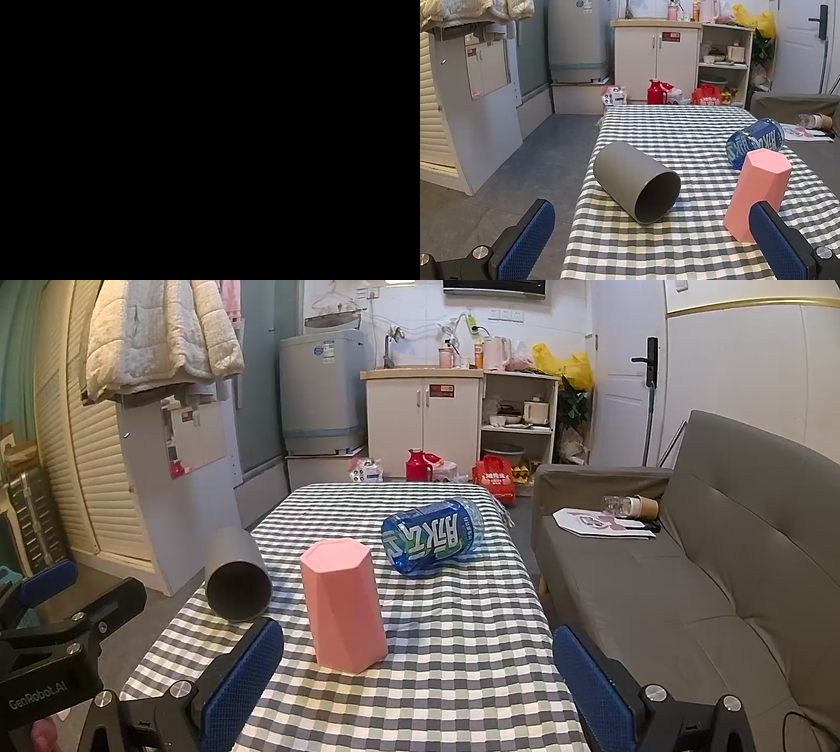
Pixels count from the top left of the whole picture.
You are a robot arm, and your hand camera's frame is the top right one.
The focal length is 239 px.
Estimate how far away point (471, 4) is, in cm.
65.0
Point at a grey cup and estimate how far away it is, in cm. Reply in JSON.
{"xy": [637, 181], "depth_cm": 25.0}
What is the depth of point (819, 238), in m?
0.23
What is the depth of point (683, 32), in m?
1.83
